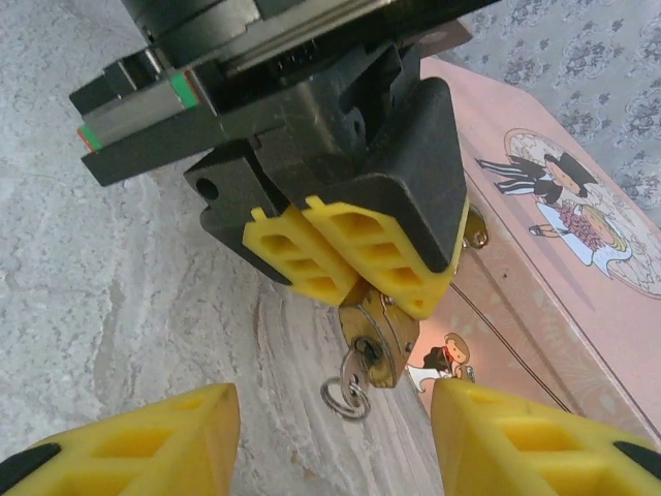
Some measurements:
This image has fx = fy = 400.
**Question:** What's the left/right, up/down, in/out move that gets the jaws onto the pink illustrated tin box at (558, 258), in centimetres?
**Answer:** I'd say 8.9 centimetres right, 0.0 centimetres up and 7.2 centimetres forward.

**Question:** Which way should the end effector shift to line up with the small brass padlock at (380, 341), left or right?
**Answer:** Looks like right.

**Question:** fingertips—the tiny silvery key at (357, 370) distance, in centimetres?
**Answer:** About 2.6 centimetres from the tiny silvery key at (357, 370).

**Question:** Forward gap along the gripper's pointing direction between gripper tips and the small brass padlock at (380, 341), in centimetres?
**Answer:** Close to 2.2 centimetres.

